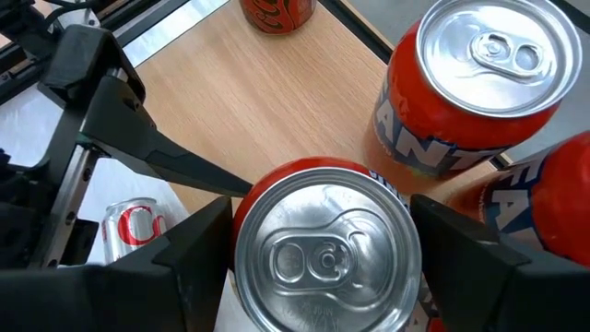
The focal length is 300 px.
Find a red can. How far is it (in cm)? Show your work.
Pixel: (486, 63)
Opposite edges: (407, 31), (518, 142)
Size in the image = sqrt((518 - 407)^2 + (142 - 31)^2) = 157 px
True size ≈ 5.8 cm
Depth = focal length * true size / size in the image = 300 * 5.8 / 157 = 11.1 cm
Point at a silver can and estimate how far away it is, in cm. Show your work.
Pixel: (328, 256)
Opposite edges: (236, 248), (419, 248)
Size in the image = 419 - 236 = 183 px
True size ≈ 5.3 cm
Depth = focal length * true size / size in the image = 300 * 5.3 / 183 = 8.7 cm
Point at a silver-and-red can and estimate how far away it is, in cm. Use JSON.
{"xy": [134, 222], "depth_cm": 31.5}
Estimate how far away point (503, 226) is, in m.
0.131
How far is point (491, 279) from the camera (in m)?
0.067
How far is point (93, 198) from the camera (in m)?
0.401
